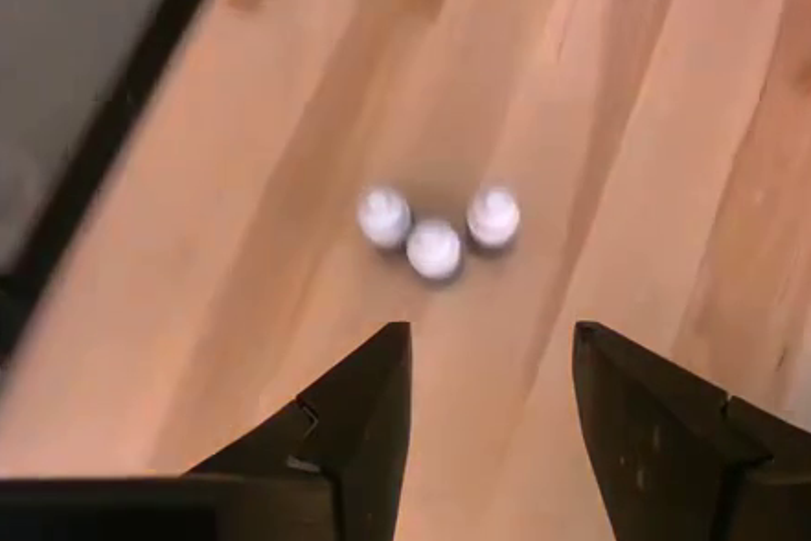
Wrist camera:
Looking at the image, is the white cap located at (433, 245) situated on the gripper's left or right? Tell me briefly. Confirmed: left.
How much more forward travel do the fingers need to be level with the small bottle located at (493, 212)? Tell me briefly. 0.086 meters ahead.
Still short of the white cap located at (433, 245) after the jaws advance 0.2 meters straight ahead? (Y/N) N
